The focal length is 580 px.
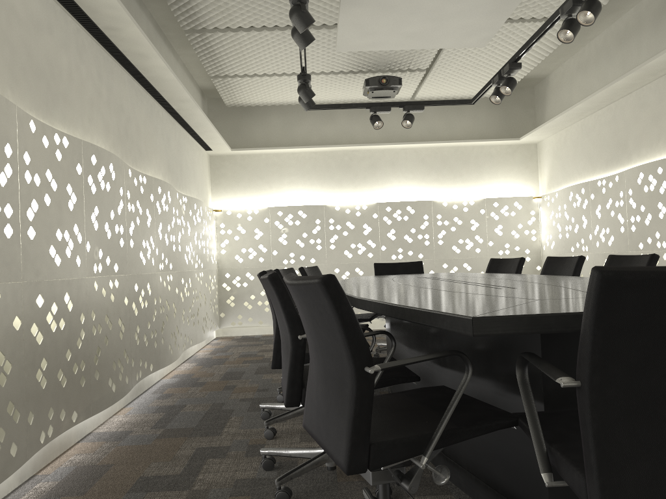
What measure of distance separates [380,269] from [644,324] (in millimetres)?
3850

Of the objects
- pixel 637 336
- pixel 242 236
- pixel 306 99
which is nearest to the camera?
pixel 637 336

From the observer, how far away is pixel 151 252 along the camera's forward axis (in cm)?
375

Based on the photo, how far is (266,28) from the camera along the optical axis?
13.9 feet

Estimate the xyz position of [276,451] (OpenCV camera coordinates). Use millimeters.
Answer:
(-214, 764, 2174)

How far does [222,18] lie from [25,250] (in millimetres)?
2476

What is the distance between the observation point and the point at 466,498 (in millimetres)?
1861

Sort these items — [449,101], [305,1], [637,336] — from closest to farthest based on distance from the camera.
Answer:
1. [637,336]
2. [305,1]
3. [449,101]

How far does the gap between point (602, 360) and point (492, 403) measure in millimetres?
756

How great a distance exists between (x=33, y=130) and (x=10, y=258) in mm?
622

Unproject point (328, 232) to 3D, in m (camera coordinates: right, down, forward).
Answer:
(-0.05, -0.19, 6.32)

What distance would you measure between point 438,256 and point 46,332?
4.68 m

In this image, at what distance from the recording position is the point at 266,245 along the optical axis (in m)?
6.29

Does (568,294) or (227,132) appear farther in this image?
(227,132)

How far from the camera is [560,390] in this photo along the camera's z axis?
4.89 ft

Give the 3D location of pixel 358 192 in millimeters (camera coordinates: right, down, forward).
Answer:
(281, -640, 6482)

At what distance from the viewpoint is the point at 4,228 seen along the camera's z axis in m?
2.01

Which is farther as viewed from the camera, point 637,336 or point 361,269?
point 361,269

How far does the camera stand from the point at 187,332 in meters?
4.79

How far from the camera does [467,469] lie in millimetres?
1886

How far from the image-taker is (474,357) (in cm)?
182

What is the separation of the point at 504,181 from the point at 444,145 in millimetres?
813
